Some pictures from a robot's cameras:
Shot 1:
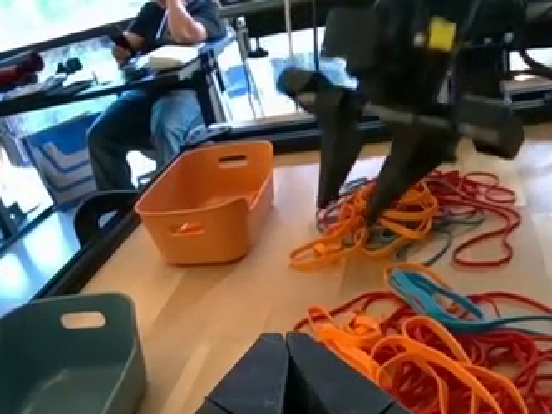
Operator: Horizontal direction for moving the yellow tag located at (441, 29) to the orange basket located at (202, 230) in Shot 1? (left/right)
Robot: left
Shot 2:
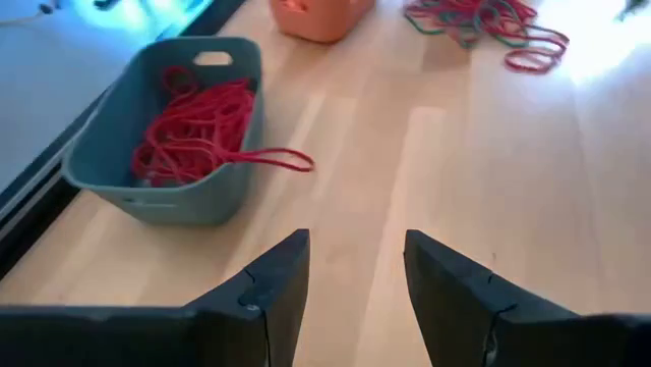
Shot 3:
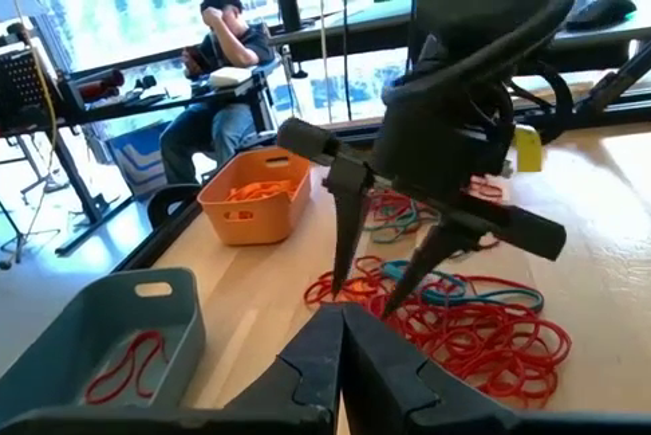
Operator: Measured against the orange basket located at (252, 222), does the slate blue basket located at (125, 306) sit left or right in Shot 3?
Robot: left
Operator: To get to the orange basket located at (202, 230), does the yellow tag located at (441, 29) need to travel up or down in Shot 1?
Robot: down
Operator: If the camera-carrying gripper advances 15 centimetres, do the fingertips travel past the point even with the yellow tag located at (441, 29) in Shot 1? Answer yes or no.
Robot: no
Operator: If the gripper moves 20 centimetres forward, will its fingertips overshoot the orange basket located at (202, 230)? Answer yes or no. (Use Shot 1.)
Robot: no
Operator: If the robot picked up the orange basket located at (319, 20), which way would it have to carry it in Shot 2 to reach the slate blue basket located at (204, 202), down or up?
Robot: down
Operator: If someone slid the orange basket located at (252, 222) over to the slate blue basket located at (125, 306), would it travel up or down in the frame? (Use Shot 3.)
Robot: down
